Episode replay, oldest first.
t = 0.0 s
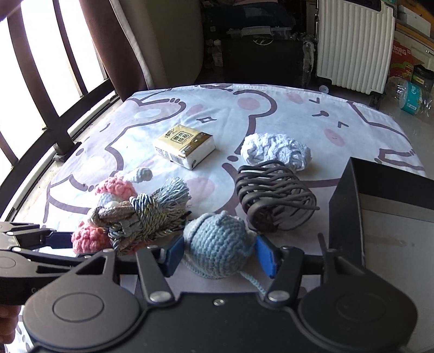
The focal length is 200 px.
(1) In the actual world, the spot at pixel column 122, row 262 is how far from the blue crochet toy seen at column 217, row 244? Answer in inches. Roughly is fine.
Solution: 3 inches.
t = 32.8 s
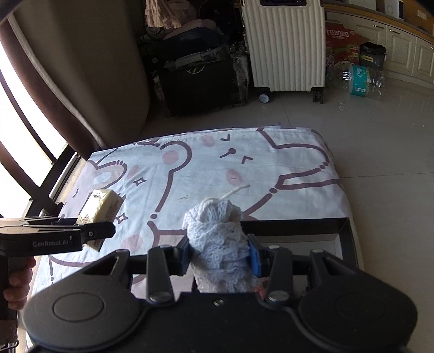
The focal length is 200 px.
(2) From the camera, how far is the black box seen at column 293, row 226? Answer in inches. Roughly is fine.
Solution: 10 inches.
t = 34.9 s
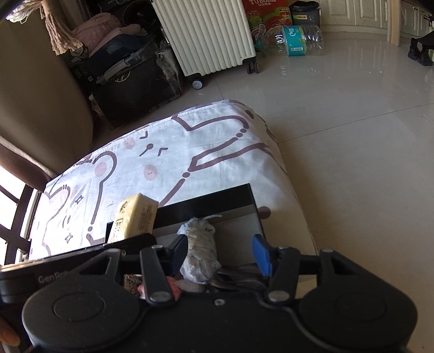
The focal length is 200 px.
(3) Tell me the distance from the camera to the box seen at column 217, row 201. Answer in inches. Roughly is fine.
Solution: 9 inches.
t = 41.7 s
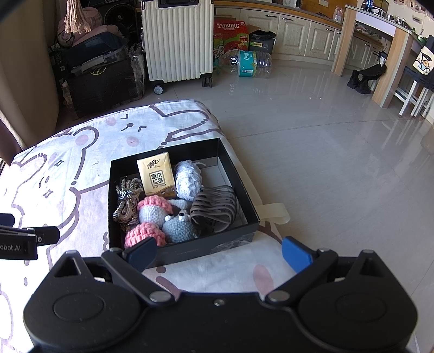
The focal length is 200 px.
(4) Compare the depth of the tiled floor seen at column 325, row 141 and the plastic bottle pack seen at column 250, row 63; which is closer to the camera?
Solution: The tiled floor.
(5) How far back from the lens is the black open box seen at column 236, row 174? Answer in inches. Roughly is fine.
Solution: 12 inches.
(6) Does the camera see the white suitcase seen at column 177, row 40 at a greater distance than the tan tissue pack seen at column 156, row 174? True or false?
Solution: True.
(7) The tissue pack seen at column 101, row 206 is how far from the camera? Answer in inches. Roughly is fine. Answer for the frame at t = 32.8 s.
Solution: 8 inches.
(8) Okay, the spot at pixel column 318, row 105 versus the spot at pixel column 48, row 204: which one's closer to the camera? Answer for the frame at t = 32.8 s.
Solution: The spot at pixel column 48, row 204.
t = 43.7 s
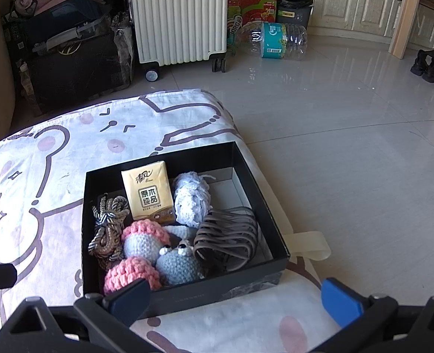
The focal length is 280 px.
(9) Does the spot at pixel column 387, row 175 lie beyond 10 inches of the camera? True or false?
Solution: True.
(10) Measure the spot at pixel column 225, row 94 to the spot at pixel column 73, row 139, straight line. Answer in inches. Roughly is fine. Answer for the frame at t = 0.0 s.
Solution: 20 inches.
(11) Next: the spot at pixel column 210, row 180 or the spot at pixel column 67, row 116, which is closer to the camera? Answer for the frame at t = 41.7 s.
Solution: The spot at pixel column 210, row 180.
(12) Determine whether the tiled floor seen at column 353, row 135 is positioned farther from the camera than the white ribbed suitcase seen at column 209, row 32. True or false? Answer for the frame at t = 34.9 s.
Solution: False.
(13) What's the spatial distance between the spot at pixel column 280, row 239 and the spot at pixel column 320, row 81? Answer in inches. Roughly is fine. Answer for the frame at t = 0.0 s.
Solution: 34 inches.
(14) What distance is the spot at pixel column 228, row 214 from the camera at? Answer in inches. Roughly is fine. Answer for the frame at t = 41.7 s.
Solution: 10 inches.
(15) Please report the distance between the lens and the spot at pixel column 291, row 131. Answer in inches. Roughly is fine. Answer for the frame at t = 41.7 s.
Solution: 31 inches.
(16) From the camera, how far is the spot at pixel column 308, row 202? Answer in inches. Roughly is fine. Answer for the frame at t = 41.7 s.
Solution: 22 inches.
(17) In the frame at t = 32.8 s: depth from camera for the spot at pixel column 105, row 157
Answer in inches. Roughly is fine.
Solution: 22 inches.
